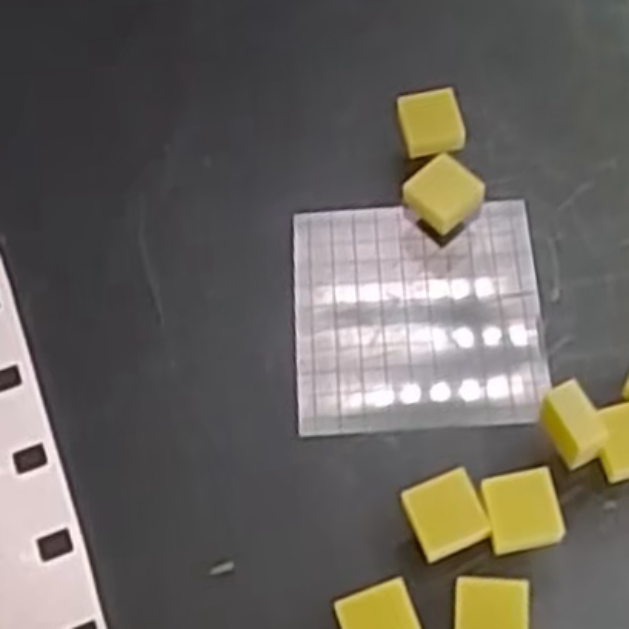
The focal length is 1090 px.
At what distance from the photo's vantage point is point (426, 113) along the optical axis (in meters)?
0.192

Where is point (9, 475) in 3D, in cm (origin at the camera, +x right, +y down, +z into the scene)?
(-4.6, 2.5, 17.2)

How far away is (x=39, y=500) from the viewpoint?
169 mm

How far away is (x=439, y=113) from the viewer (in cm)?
19.2

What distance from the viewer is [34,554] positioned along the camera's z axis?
0.166m

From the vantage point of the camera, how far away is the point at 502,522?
0.530 feet

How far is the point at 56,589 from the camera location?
16.4cm

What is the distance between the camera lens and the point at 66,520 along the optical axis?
0.167m

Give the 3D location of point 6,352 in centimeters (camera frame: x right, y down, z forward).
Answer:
(-4.9, 0.6, 18.0)

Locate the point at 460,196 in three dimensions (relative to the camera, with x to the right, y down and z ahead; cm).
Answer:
(2.5, -2.0, 18.5)

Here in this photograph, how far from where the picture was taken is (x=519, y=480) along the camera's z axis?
16.1cm

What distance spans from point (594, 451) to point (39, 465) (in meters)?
0.085

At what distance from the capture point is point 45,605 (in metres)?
0.163
